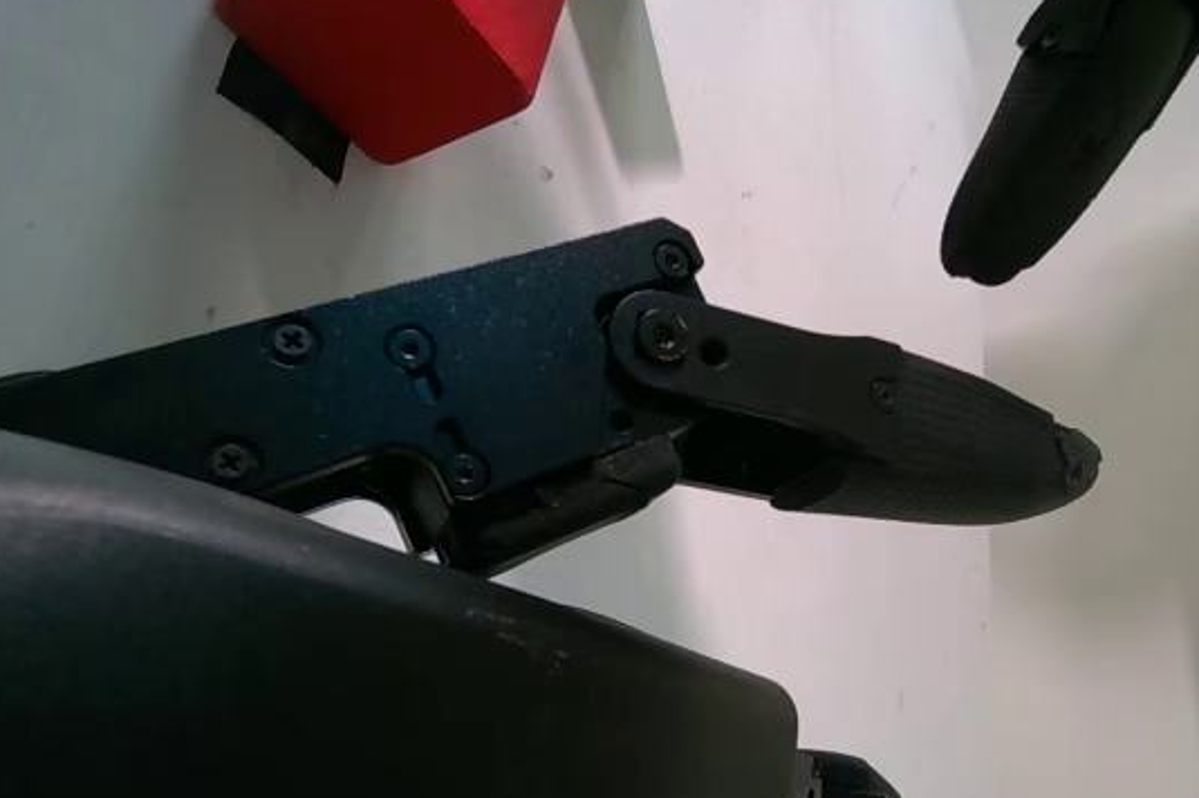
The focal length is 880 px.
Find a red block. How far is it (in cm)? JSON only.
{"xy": [402, 34], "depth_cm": 16.5}
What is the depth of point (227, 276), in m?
0.16
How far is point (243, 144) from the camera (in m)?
0.17
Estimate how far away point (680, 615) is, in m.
0.26
